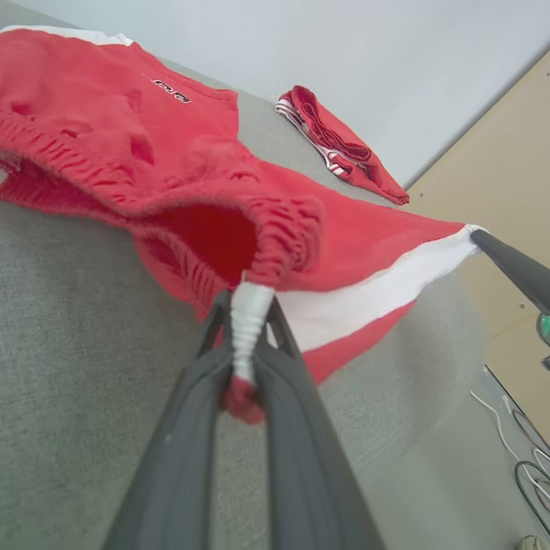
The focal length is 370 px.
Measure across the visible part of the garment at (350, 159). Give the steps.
Actual size ≈ 23.2 cm
Opposite edges: (283, 94), (394, 202)
Size in pixels = sqrt((394 - 283)^2 + (202 - 94)^2) = 155 px
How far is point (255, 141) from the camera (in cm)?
39.7
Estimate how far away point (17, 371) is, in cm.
13.8
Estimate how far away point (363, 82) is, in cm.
85.7
